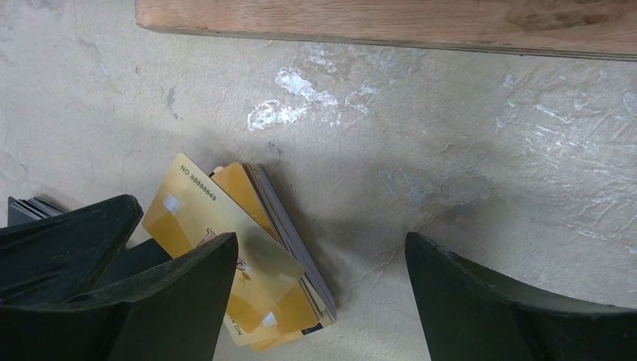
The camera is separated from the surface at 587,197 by 12.5 centimetres.
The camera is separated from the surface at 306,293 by 15.4 centimetres.
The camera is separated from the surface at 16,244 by 13.0 centimetres.
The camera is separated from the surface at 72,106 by 21.3 centimetres.
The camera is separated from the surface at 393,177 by 15.0 centimetres.
